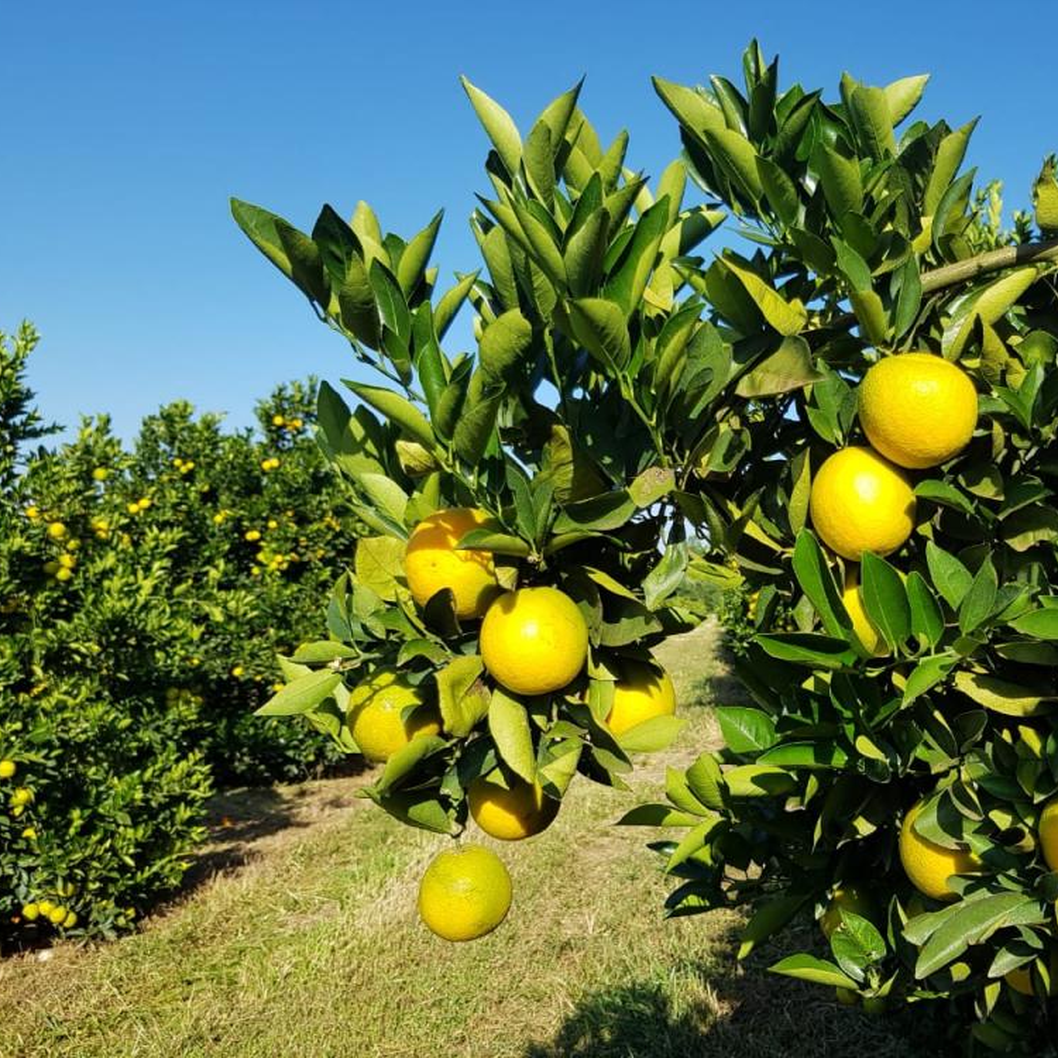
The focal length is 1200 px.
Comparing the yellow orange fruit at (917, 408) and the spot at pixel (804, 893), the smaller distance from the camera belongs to the yellow orange fruit at (917, 408).
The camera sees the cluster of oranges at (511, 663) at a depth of 711 mm.
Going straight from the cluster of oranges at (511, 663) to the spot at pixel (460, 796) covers 109 mm.
